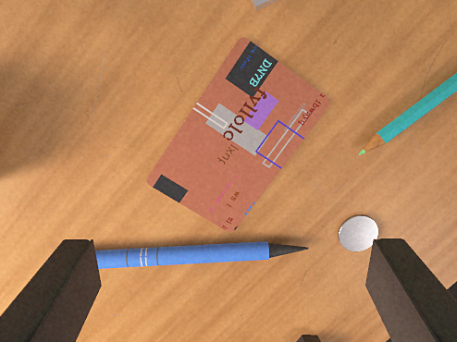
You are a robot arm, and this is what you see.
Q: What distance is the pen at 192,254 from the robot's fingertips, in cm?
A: Looks like 9.2 centimeters.
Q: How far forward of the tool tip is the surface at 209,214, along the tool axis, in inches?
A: Roughly 3.3 inches.
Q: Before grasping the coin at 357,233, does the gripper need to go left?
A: no
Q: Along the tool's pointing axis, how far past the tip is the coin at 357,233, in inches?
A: Around 3.4 inches to go.
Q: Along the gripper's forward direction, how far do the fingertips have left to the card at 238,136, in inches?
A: Looks like 3.5 inches.
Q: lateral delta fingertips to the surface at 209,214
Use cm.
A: That's 1.2 centimeters left.
